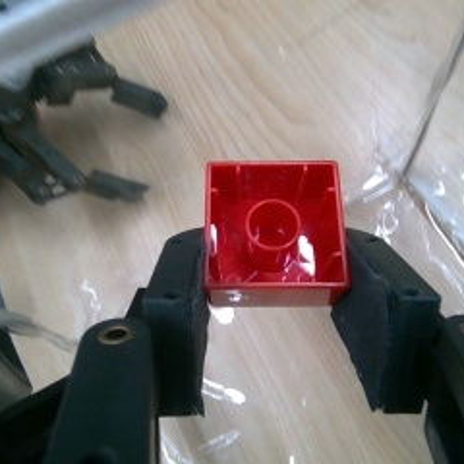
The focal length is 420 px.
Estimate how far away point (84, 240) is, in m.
0.30
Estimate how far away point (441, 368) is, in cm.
6.8
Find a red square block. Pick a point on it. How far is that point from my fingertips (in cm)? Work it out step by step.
Where the fingertips would meet: pixel (268, 256), depth ≈ 11.2 cm
Red square block: pixel (273, 217), depth ≈ 10.1 cm
Forward = object depth − fingertip depth = 10.1 − 11.2 = -1.1 cm
Right of the fingertips ≈ 0.0 cm
Down from the fingertips ≈ -1.0 cm
Total distance = √(forward² + right² + down²) = √((-1.1)² + 0.0² + (-1.0)²) = 1.5 cm
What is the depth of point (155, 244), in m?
0.29
